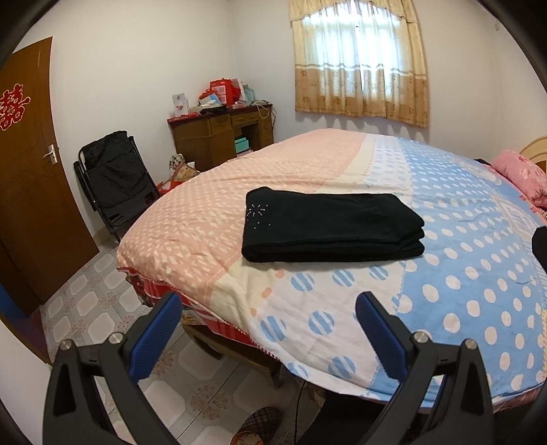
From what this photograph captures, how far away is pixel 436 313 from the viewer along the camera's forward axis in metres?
0.192

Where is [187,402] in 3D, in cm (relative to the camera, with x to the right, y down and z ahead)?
(-30.2, 64.3, 56.6)

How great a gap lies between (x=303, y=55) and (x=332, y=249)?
2540 millimetres

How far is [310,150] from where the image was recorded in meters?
0.792

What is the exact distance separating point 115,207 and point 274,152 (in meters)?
1.331

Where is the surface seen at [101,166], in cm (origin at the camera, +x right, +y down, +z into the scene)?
(-130.9, -52.8, 121.4)

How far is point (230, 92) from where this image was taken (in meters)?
2.030

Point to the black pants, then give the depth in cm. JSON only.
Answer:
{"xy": [328, 226], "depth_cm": 29.1}

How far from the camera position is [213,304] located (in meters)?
0.242

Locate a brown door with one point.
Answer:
[27,171]

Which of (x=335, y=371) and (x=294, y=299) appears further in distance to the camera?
(x=294, y=299)

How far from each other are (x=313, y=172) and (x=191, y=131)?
1.640m

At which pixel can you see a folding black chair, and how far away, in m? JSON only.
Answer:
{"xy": [113, 178], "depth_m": 1.301}

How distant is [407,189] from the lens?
1.531 ft

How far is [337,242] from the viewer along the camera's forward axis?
10.53 inches

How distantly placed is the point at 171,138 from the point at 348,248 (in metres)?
2.183

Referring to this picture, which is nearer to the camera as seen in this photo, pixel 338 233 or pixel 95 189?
pixel 338 233

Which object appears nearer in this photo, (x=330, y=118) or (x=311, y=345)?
(x=311, y=345)

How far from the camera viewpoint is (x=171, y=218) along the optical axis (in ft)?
1.315

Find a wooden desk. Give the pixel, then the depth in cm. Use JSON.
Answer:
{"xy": [219, 137], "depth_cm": 176.3}

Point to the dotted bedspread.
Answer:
[462, 274]

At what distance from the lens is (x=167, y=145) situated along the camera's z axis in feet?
6.049
